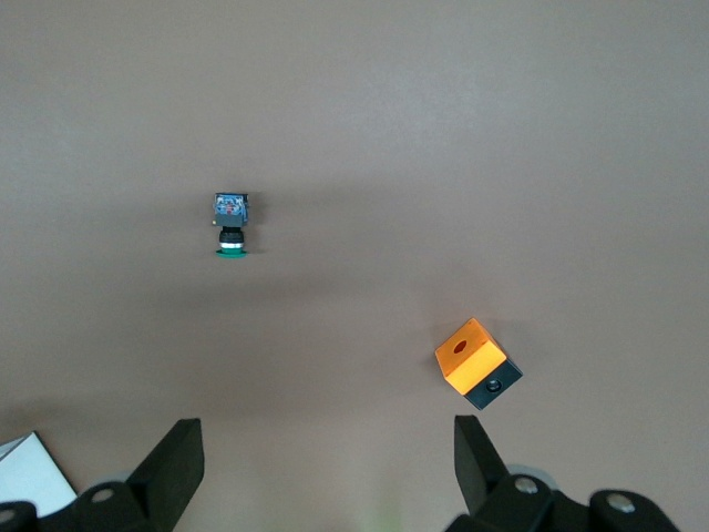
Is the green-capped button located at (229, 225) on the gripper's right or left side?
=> Left, that's it.
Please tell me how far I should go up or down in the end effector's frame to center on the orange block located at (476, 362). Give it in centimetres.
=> The up/down offset of the orange block located at (476, 362) from the tool axis, in the end effector's frame, is 9.2 cm down.
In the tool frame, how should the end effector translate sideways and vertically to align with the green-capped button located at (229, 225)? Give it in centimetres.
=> The gripper should go 13.8 cm left and 6.9 cm up.
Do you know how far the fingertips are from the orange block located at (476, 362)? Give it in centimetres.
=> Distance is 38.0 cm.
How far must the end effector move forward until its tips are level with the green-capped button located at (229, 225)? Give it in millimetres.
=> 361 mm ahead.
